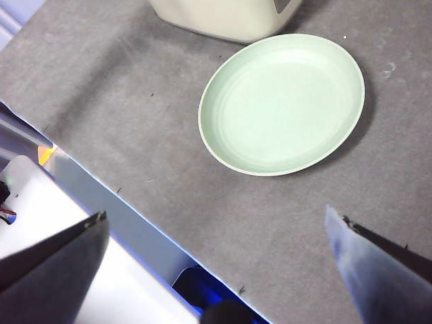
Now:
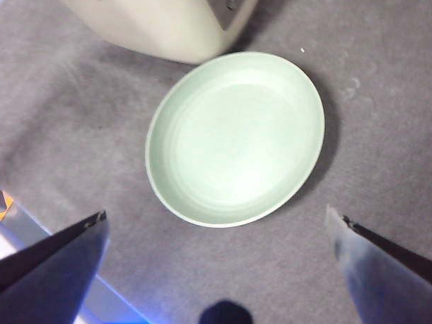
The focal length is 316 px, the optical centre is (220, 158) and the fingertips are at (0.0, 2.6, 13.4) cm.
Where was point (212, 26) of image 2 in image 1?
[268, 9]
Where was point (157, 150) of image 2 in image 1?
[208, 113]
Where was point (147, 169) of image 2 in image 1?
[199, 127]
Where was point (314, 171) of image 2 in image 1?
[350, 137]
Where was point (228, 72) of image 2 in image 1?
[277, 51]
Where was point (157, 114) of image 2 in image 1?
[209, 83]
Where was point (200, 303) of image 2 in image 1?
[239, 241]
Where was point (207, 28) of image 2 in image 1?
[263, 10]
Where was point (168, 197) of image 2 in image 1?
[217, 151]
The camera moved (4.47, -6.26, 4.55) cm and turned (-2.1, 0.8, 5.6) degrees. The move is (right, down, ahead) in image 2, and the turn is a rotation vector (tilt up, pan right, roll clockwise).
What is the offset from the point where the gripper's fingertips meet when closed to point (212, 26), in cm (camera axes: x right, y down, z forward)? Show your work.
In image 1: (268, 9)
Lens distortion: small
With the camera's turn undone = (268, 9) rotated by (2.1, -0.8, -5.6) degrees = (249, -9)
Parallax in x = 249 − 212 = 37 px
Pixels from centre = 249 − 220 = 29 px
Depth = (focal length × move right − pixels from centre × move ahead) / parallax = (316 × 4.47 − 29 × 4.55) / 37 = (1412.52 − 131.95) / 37 = 1280.57 / 37 = 34.6 cm
Right of the camera = (x − centre x) × depth / focal length = (212 − 220) × 34.6 / 316 = -0.9 cm
Down from the camera = (y − centre y) × depth / focal length = (26 − 158) × 34.6 / 316 = -14.5 cm
From the fingertips = (right, down, depth) − fingertips = (-0.9, -14.5, 34.6) − (0.0, 2.6, 13.4) = (-0.9, -17.1, 21.2) cm
If I closed now, would that point be between the fingertips? no
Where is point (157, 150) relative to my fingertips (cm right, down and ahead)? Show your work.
In image 1: (208, 113)
Lens distortion: small
With the camera's turn undone = (208, 113) rotated by (2.1, -0.8, -5.6) degrees = (199, 103)
Parallax in y = 103 − 150 = -47 px
Pixels from centre = 103 − 158 = -55 px
Depth = (focal length × move down − pixels from centre × move ahead) / parallax = (316 × (-6.26) − (-55) × 4.55) / (-47) = (-1978.16 − (-250.25)) / (-47) = -1727.91 / (-47) = 36.8 cm
Right of the camera = (x − centre x) × depth / focal length = (157 − 220) × 36.8 / 316 = -7.3 cm
Down from the camera = (y − centre y) × depth / focal length = (150 − 158) × 36.8 / 316 = -0.9 cm
From the fingertips = (right, down, depth) − fingertips = (-7.3, -0.9, 36.8) − (0.0, 2.6, 13.4) = (-7.3, -3.5, 23.4) cm
If I closed now, would that point be between the fingertips? no
